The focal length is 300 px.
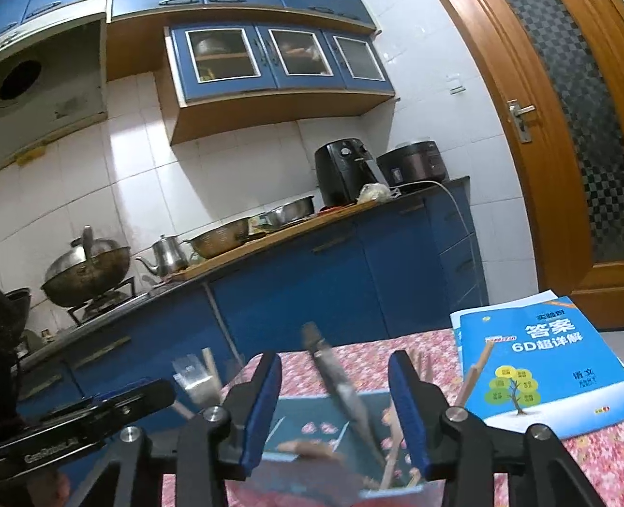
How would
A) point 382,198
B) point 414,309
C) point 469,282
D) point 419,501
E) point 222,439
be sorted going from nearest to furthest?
point 222,439, point 419,501, point 382,198, point 414,309, point 469,282

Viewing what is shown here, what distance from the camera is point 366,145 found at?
5.461 feet

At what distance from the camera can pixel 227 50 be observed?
91.3cm

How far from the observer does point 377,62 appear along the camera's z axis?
1.352m

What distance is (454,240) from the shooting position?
1184 mm

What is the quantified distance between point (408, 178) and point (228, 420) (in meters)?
1.330

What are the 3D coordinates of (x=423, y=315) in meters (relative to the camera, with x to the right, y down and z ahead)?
(0.415, 0.228, 1.039)

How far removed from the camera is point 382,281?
93.5 cm

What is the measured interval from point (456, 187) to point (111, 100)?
5.268ft

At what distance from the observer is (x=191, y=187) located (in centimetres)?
112.3

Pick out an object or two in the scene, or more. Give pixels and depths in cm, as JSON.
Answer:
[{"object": "caddy", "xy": [333, 470], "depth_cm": 12.9}, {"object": "blue workbook", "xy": [540, 363], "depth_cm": 24.3}, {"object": "knife", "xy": [337, 383], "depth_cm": 18.9}]

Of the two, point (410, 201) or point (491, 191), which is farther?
point (491, 191)

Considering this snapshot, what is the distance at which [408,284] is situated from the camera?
3.291 ft

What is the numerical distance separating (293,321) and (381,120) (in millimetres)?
1315

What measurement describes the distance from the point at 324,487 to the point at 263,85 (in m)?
1.154

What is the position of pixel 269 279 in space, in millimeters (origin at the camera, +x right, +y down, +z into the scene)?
(-104, 63, 723)

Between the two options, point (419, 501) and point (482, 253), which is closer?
point (419, 501)

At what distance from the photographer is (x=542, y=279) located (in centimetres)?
102.9
